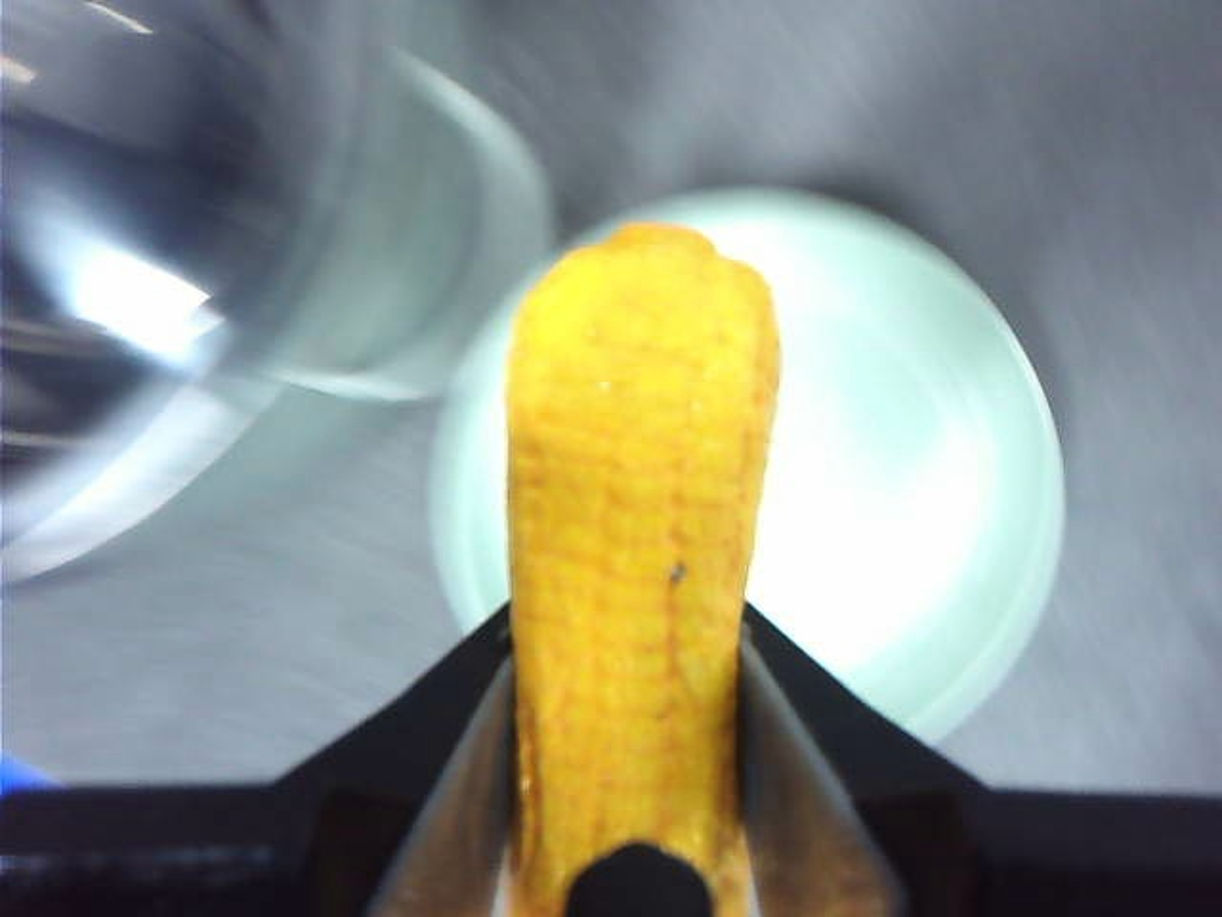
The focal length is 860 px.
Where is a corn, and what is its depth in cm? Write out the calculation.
Pixel: (642, 358)
Edges: (643, 226), (643, 839)
Apparent size = 839 - 226 = 613 px
Physical size: about 7.4 cm
Depth = focal length * physical size / apparent size = 860 * 7.4 / 613 = 10.4 cm
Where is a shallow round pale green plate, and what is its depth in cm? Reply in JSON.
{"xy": [913, 507], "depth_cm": 30.0}
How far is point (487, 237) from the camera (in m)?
0.277
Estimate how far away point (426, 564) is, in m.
0.308
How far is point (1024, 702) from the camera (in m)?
0.318
